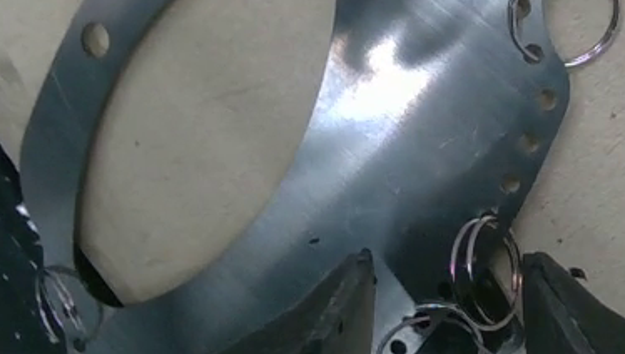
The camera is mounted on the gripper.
What is the depth value of point [291, 107] in m? Roughly is fine.
=> About 0.18 meters
What depth would a depth sensor at the camera report for point [191, 346] in m? Roughly is fine.
=> About 0.20 meters
Can you tell how far point [515, 187] is from the camera in m? Roughly is fine.
=> About 0.15 meters
Along the viewing direction, how far away is point [565, 19] in m? Roughly is fine.
=> About 0.14 meters
I'm trying to tell which is farther from the camera, point [570, 70] or point [7, 288].
=> Point [7, 288]
Is the camera more than 0.08 meters away from point [316, 196]?
=> Yes
